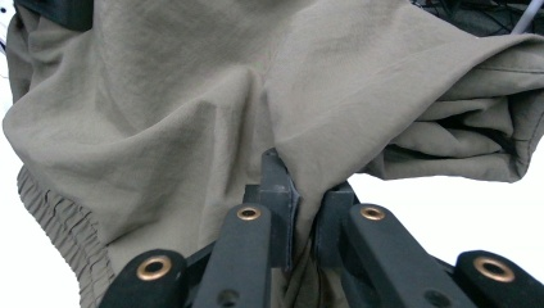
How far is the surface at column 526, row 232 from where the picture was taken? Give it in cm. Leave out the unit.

20.6

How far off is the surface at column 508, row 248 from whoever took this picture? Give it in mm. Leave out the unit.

200

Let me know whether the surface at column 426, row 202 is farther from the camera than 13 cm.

yes

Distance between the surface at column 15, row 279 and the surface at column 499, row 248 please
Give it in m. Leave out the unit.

0.366

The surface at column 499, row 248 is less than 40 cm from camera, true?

yes

